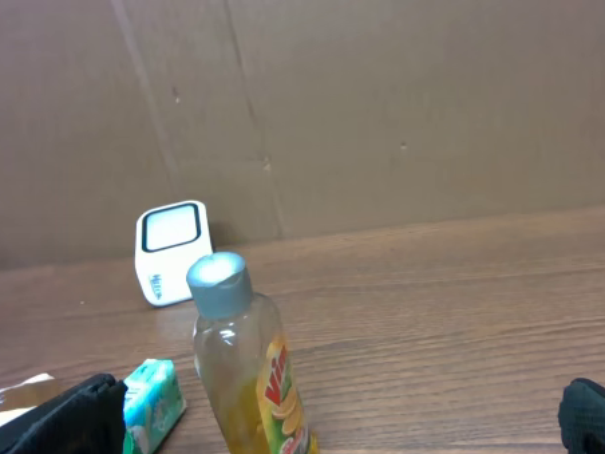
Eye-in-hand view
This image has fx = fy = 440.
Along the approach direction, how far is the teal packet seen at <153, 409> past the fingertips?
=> 16.6 cm
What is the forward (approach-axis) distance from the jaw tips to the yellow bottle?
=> 11.0 cm
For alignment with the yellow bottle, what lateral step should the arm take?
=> left: 5.9 cm
